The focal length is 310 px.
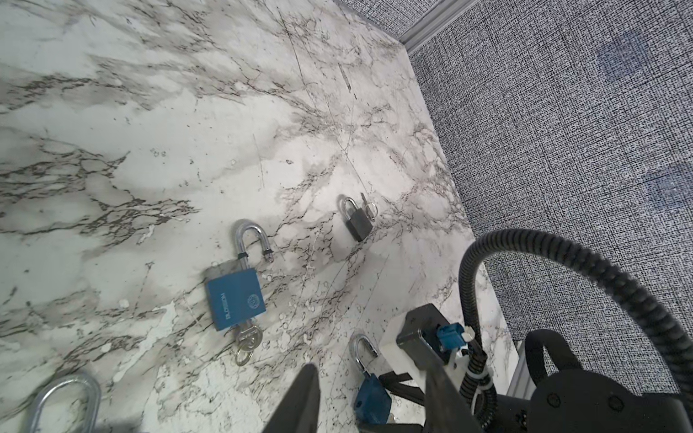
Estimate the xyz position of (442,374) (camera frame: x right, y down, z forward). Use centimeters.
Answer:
(2.7, 4.1, 8.4)

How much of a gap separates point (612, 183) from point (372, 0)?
0.573 metres

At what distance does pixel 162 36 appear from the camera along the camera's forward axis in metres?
0.274

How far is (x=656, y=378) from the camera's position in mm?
540

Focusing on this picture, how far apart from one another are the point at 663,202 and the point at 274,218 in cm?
66.1

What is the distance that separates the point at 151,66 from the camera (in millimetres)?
259

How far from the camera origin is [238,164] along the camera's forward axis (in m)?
0.289

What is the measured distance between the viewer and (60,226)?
0.193 m

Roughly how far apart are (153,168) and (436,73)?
2.222 feet

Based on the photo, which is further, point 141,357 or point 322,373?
point 322,373

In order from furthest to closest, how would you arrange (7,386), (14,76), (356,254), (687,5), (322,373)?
(687,5)
(356,254)
(322,373)
(14,76)
(7,386)

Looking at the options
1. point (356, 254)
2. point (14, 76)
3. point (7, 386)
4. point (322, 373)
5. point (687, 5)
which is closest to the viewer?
point (7, 386)

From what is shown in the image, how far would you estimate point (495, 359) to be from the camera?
1.773 feet

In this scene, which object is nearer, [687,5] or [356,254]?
[356,254]

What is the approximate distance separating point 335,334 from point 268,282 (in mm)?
86

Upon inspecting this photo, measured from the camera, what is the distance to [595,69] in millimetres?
533

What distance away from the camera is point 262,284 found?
0.270m

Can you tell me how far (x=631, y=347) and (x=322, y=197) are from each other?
2.171 ft

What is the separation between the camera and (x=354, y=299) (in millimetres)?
341

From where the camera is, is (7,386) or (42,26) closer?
(7,386)

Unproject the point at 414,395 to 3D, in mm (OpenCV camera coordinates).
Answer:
(67, 159, 295)

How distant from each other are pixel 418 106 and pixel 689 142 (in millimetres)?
469

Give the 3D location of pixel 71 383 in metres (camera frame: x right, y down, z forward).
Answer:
(-0.144, 0.082, 0.178)
